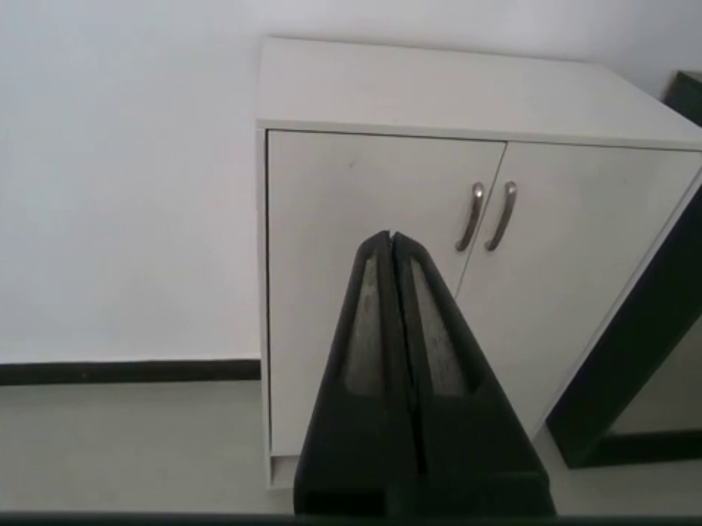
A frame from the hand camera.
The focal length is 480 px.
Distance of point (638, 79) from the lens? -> 0.802 meters
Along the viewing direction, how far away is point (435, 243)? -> 0.583 meters
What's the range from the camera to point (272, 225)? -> 0.521 meters
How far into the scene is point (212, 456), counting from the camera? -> 1.020 meters
